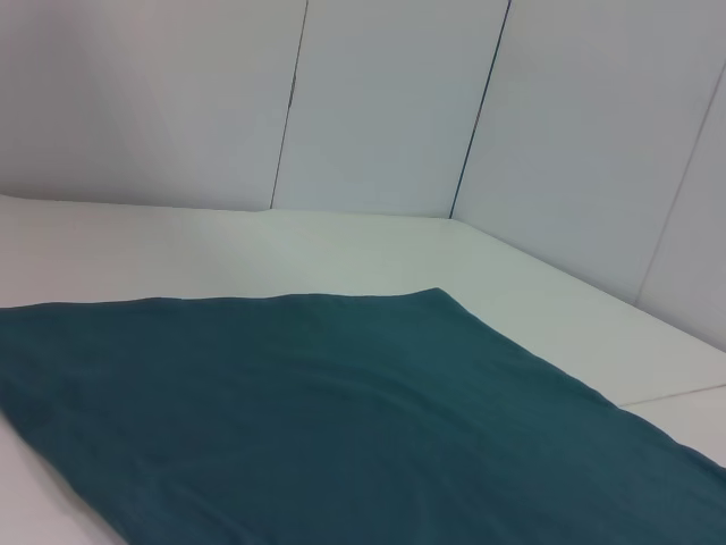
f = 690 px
| the cloth at (340,409) distance from viewpoint | 53 cm |
| which farther point (677,409) or point (87,229) | point (87,229) |
| lens-to-point (56,165) distance | 86 cm |
| nearest pick (point (118,518), point (219,444)) | point (118,518) |
